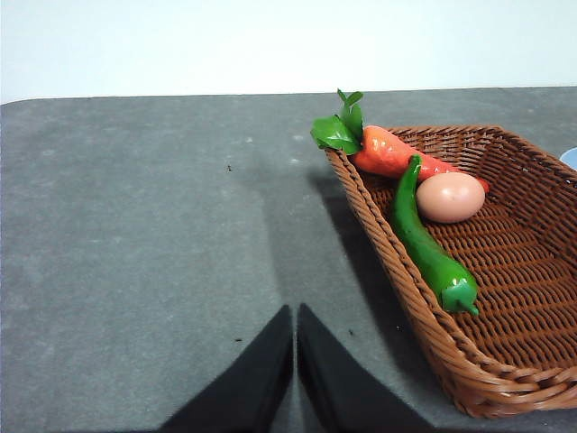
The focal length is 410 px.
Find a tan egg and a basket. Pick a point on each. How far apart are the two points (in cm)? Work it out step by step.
Tan egg: at (450, 198), depth ~ 34.2 cm
Basket: at (505, 271), depth ~ 31.6 cm
Offset in the image plane ~ 6.6 cm
Depth offset = 34.2 - 31.6 = 2.6 cm
Total distance = sqrt(offset in the image plane**2 + depth offset**2) = sqrt(6.6**2 + 2.6**2) = 7.1 cm
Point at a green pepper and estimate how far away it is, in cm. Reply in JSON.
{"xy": [428, 248], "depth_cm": 28.2}
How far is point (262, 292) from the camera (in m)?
0.31
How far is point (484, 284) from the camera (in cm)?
30.4
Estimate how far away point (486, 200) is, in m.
0.41
